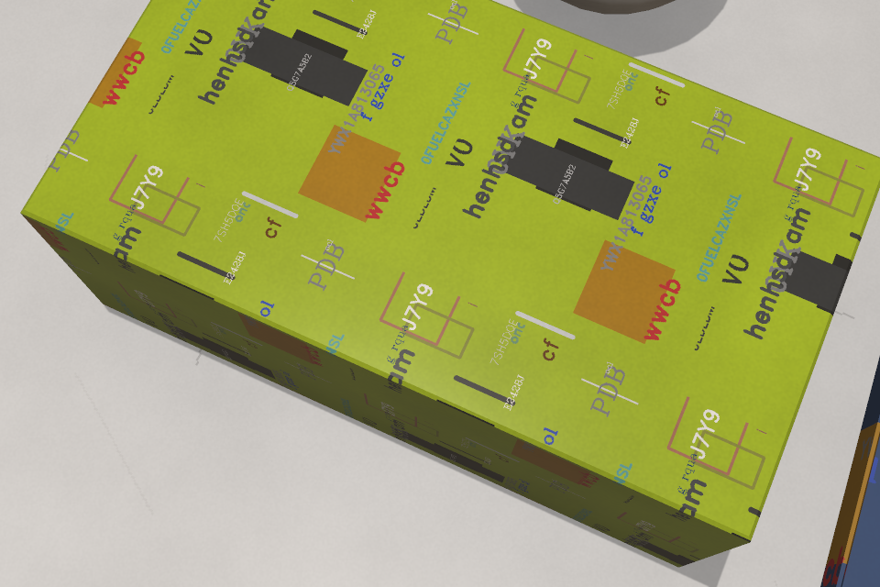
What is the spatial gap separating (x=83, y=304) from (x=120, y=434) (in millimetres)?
36

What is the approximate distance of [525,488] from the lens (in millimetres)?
269

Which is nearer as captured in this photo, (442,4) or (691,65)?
(442,4)

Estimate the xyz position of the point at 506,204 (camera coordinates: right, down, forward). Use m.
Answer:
(0.014, -0.018, 0.235)

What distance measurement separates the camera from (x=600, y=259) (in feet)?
0.761

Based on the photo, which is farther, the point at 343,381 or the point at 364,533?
the point at 364,533

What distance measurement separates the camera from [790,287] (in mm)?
231

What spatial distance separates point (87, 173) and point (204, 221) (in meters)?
0.027

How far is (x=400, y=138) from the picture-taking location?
23.9 cm

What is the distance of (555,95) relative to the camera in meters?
0.243

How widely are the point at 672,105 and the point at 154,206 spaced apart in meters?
0.111

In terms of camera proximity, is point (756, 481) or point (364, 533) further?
point (364, 533)

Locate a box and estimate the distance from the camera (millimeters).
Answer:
(474, 244), 232 millimeters

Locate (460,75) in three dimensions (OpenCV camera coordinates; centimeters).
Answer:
(0.4, -4.7, 24.4)

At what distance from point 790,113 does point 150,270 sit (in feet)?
0.598

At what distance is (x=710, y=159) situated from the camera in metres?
0.239

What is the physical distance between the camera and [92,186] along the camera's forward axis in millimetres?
235

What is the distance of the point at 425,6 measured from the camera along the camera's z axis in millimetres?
249
